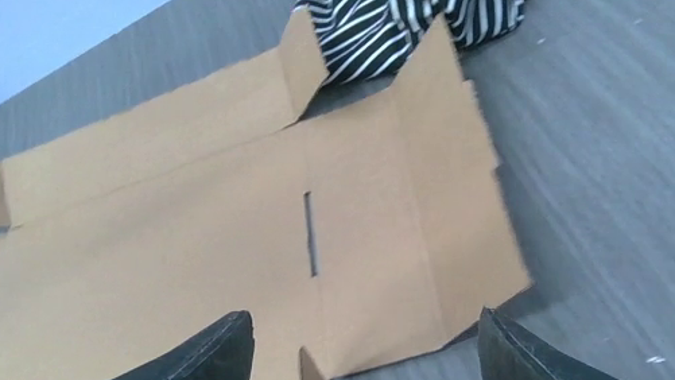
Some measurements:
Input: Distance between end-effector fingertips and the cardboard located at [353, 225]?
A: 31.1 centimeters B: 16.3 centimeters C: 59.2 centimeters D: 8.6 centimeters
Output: B
